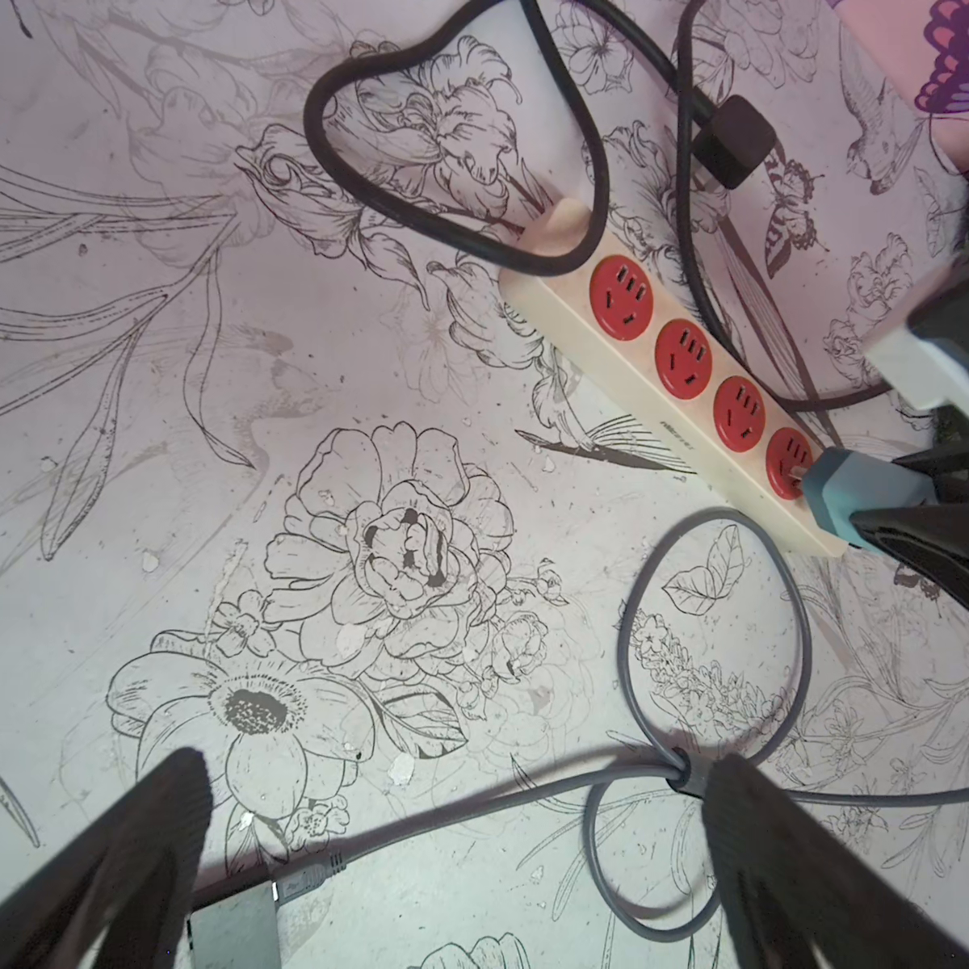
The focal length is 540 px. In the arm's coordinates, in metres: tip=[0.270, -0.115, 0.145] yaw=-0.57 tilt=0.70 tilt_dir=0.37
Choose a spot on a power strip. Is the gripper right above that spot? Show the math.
Power strip: pixel (609, 317)
Going straight down, the gripper lands at: (312, 636)
Offset right in the picture ~ 0.124 m
Offset up in the picture ~ 0.129 m
Picture right, in the arm's axes = (cos(yaw), sin(yaw)) = (cos(-0.57), sin(-0.57)) = (0.842, -0.540)
Picture up, in the arm's axes = (-sin(yaw), cos(yaw)) = (0.540, 0.842)
Move = offset right * picture right + offset up * picture up = 0.124 * (0.842, -0.540) + 0.129 * (0.540, 0.842) = (0.174, 0.042) m
Target = tip + move = (0.270, -0.115) + (0.174, 0.042) = (0.444, -0.073) m
Distance to move = sqrt(0.174**2 + 0.042**2) = 0.179 m
Lined up (within 0.02 m)? 0.179 >= 0.02, so no
